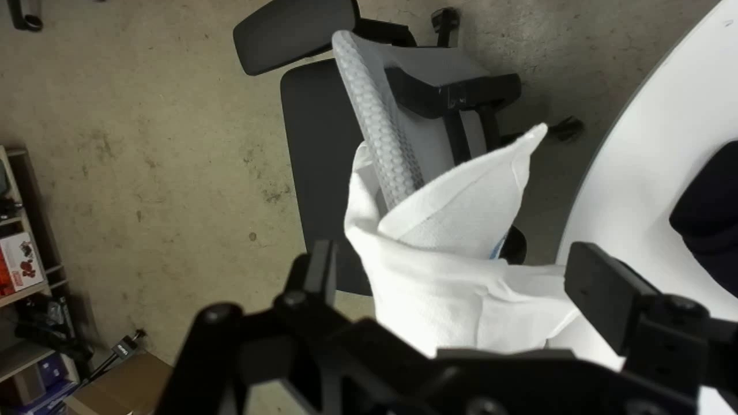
Can you tell how far the cloth at (x=444, y=300) is from the camera? Answer in m. Reply in plain English.

I'd say 0.196 meters.

At what distance from the camera does the table at (x=633, y=201) appear? Answer in m. Reply in plain English.

About 0.406 meters.

In terms of depth, which comes first from the camera: point (x=323, y=95) or point (x=251, y=256)? Reply in plain English.

Point (x=323, y=95), by the look of it.

How far from the camera would you say point (x=169, y=105) is? Answer in m. Reply in plain English.

The camera is 1.545 meters from point (x=169, y=105).

Point (x=320, y=81) closer than point (x=206, y=264)? Reply YES or NO.

YES

how much farther is point (x=222, y=52) compared to point (x=614, y=92)
Answer in m. Reply in plain English.

Estimated 0.370 meters.

Judging from the image, how far is the table at (x=633, y=201) from the cloth at (x=444, y=300)? Answer in m. Reply in plain English.

About 0.307 meters apart.

How far from point (x=614, y=92) is point (x=323, y=95)? Answer in m. Reply in plain English.

~0.704 meters

